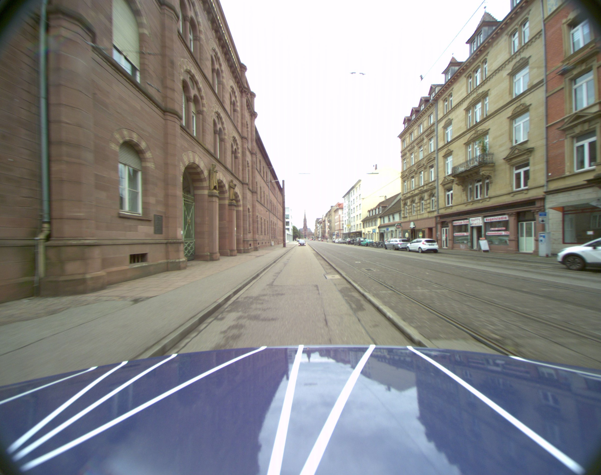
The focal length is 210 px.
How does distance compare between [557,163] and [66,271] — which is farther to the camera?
[557,163]

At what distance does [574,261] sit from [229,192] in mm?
20630

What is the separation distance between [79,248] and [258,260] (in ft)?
35.3

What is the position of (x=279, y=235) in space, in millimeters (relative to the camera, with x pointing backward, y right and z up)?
(-58032, -6235, 1241)

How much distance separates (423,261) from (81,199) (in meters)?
15.2

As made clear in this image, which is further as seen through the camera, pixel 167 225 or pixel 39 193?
pixel 167 225

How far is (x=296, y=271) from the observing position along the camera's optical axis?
1135 cm

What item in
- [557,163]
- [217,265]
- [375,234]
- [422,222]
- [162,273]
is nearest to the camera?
[162,273]

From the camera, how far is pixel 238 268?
38.1 ft

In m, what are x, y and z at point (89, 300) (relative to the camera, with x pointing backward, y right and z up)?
(-5.52, -5.56, -1.58)

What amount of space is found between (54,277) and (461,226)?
29.3m

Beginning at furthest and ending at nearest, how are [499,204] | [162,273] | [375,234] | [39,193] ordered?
[375,234], [499,204], [162,273], [39,193]

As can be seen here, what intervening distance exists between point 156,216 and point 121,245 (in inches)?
85.1

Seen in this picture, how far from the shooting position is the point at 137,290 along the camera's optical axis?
6641 millimetres

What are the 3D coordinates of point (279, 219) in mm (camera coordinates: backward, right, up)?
(-60880, -6338, 5733)

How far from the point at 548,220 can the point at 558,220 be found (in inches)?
18.7

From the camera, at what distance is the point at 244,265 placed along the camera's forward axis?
12.8m

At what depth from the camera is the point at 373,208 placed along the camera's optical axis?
5914cm

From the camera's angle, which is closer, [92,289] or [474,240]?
[92,289]

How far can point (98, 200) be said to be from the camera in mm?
6522

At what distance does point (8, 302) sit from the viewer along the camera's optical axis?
4.80 m

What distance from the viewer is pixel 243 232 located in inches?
871

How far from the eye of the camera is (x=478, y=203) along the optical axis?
1975 cm
